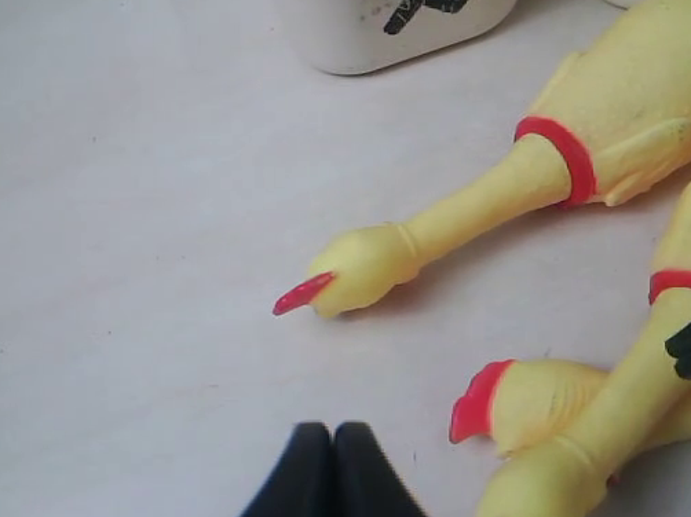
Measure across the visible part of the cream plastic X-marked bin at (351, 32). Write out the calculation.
Real size ≈ 12.9 cm
Edges: (286, 32), (485, 32)
Size in the image = 485 − 286 = 199 px
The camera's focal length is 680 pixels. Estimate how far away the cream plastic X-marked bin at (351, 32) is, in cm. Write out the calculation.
Distance = focal length × real size / size in the image = 680 × 12.9 / 199 = 44.1 cm
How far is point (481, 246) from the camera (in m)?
0.37
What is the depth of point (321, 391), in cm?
35.0
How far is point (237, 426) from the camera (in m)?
0.35
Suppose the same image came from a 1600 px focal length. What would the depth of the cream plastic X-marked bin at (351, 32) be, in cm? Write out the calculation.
Distance = focal length × real size / size in the image = 1600 × 12.9 / 199 = 103.7 cm
